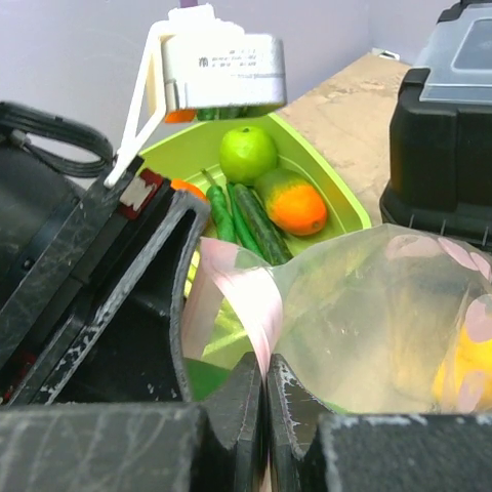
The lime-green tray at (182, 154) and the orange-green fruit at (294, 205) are twenty-two centimetres apart.
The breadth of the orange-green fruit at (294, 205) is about six centimetres.
